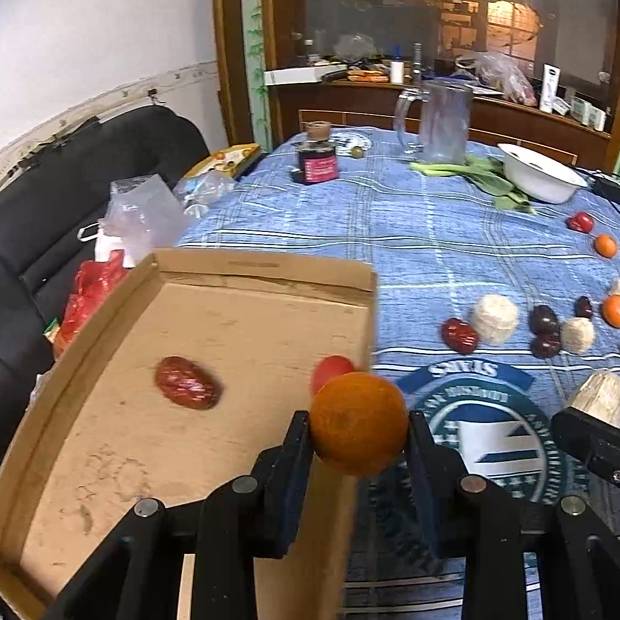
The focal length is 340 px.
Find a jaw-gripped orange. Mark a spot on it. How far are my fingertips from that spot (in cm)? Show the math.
Where the fingertips would meet: at (358, 419), depth ≈ 13.1 cm
Jaw-gripped orange: at (359, 424), depth ≈ 10.3 cm
Forward = object depth - fingertip depth = 10.3 - 13.1 = -2.8 cm
Right of the fingertips ≈ 0.0 cm
Down from the fingertips ≈ -0.6 cm
Straight-line distance = √(forward² + right² + down²) = √((-2.8)² + 0.0² + (-0.6)²) = 2.9 cm
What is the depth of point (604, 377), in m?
0.115
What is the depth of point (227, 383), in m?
0.206
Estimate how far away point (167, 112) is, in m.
0.873
